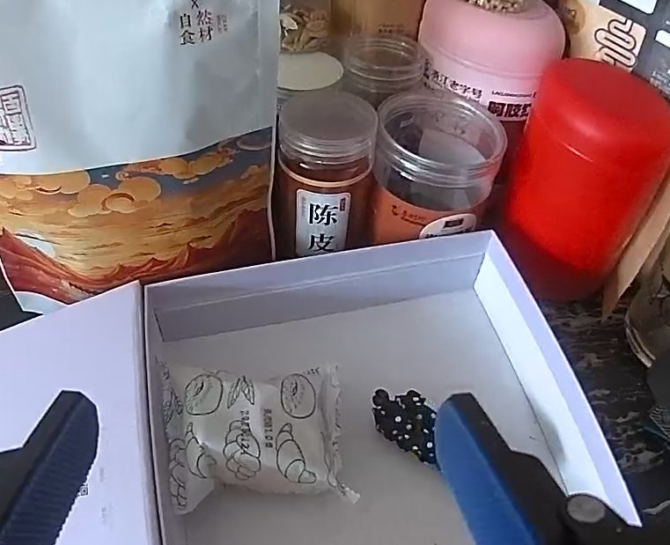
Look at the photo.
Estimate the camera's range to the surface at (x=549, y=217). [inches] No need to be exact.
I'd estimate 13 inches.
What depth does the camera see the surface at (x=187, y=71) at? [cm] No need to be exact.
23 centimeters, roughly.
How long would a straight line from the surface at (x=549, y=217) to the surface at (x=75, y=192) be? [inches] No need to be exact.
roughly 11 inches
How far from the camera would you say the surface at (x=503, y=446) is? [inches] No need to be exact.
The surface at (x=503, y=446) sits about 4 inches away.
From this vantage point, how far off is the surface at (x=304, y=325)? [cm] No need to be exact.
36 centimeters.
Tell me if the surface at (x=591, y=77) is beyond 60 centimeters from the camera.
No
